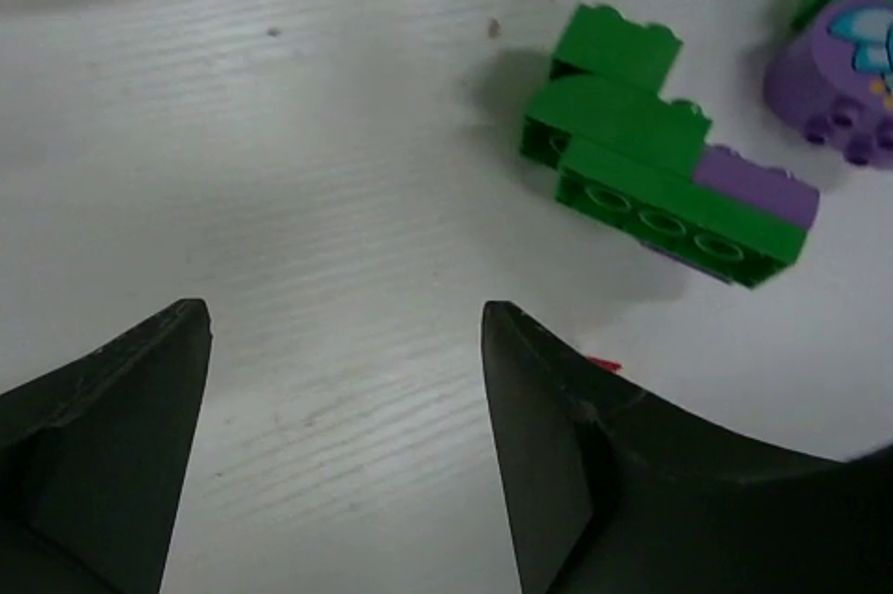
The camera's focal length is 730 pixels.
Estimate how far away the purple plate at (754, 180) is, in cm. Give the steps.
Actual size: about 3.1 cm
Edges: (701, 160), (815, 209)
Apparent size = sqrt((815 - 701)^2 + (209 - 160)^2) = 124 px
Depth = focal length * actual size / apparent size = 730 * 3.1 / 124 = 18.2 cm
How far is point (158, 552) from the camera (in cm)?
11.6
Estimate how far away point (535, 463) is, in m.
0.104
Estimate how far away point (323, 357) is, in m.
0.208
